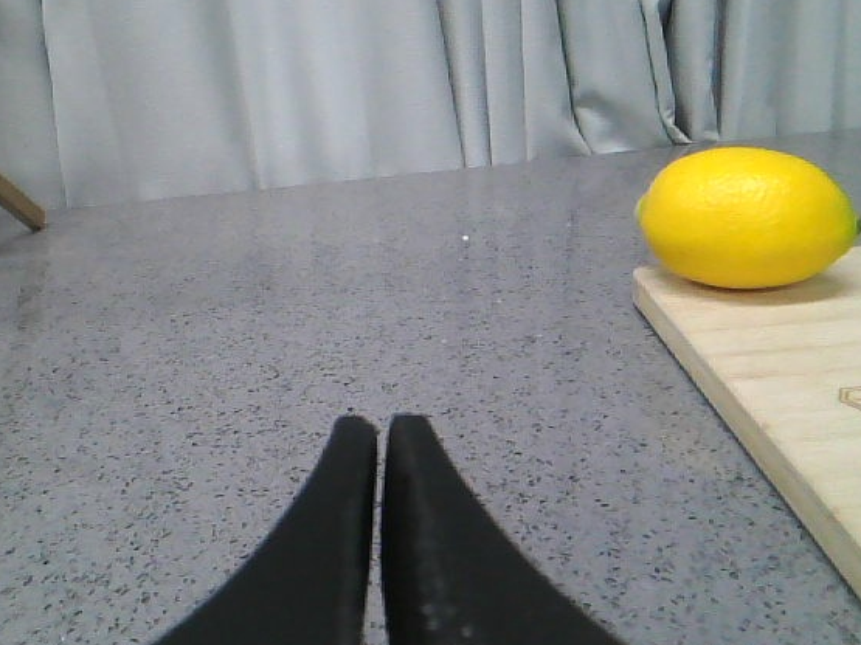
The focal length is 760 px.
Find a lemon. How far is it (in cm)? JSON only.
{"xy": [748, 216], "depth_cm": 32.2}
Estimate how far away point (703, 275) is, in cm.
34.2
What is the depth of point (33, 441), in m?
0.333
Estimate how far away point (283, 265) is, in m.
0.512
